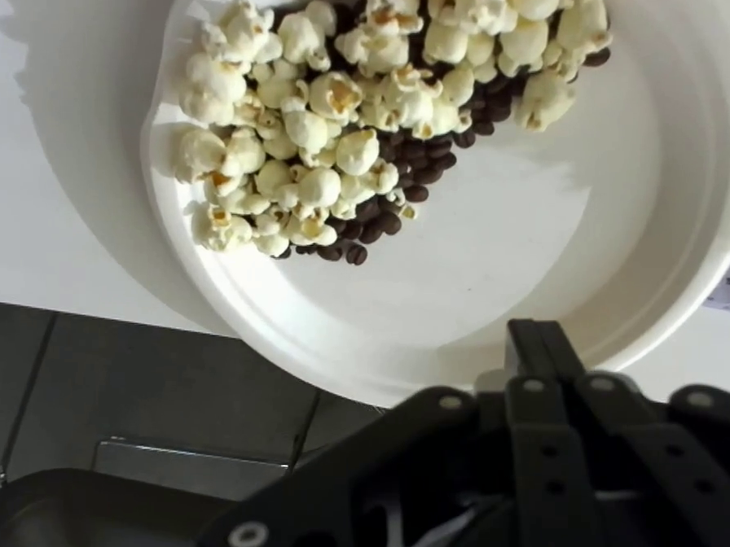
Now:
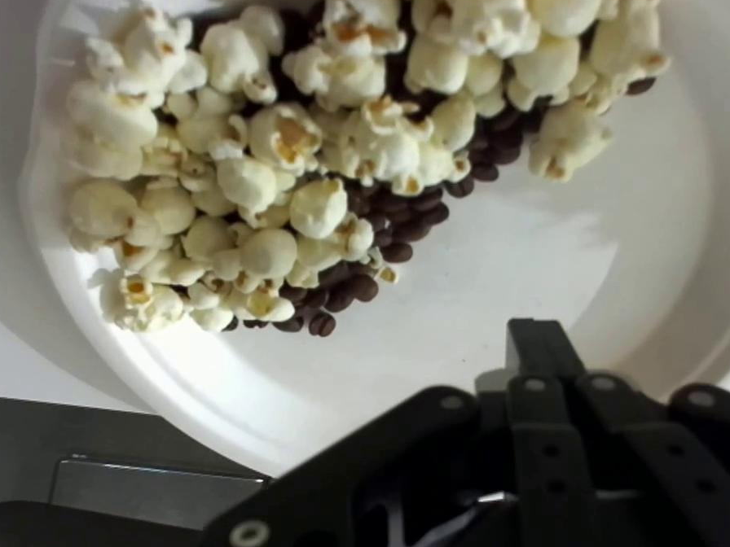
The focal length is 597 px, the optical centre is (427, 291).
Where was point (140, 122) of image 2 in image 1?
[235, 83]
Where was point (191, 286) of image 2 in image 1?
[259, 215]
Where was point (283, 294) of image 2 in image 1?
[328, 223]
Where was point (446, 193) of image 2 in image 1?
[453, 144]
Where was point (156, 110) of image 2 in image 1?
[244, 75]
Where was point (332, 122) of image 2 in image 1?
[369, 86]
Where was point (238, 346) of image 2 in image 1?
[290, 272]
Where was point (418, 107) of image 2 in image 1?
[432, 73]
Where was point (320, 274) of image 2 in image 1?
[357, 207]
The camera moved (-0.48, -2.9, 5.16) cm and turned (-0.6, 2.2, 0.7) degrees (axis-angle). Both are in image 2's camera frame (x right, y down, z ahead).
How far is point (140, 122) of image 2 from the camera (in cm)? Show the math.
In image 1: (235, 83)
Lens distortion: small
Without the rotation = (235, 83) rotated by (0.6, -2.2, -0.7) degrees = (206, 76)
Disparity in x = 206 - 140 = 66 px
Pixels from centre = 206 - 427 = -221 px
Depth = (focal length × move right - pixels from centre × move ahead) / disparity = (597 × (-0.48) - (-221) × 5.16) / 66 = (-286.56 - (-1140.36)) / 66 = 853.8 / 66 = 12.9 cm
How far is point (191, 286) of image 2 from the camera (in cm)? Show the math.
In image 1: (259, 215)
Lens distortion: small
Without the rotation = (259, 215) rotated by (0.6, -2.2, -0.7) degrees = (233, 210)
Disparity in y = 210 - 286 = -76 px
Pixels from centre = 210 - 291 = -81 px
Depth = (focal length × move down - pixels from centre × move ahead) / disparity = (597 × (-2.9) - (-81) × 5.16) / (-76) = (-1731.3 - (-417.96)) / (-76) = -1313.34 / (-76) = 17.3 cm
